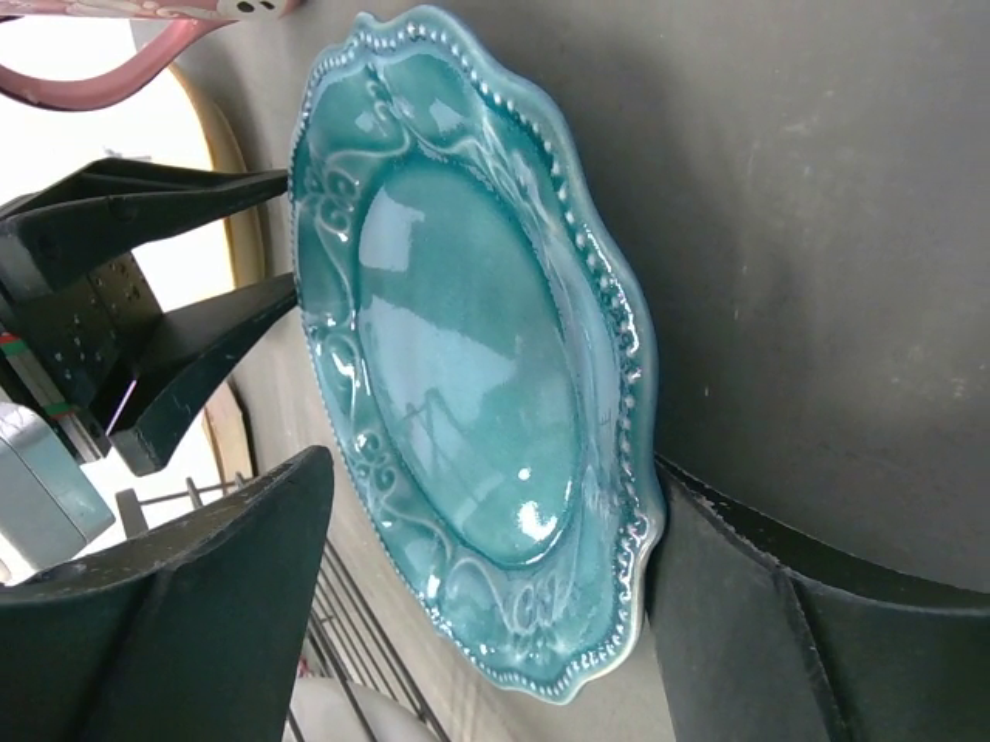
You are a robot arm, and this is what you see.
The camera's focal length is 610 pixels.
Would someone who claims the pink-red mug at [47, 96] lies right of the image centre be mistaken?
Yes.

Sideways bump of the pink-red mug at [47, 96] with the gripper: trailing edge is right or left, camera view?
Right.

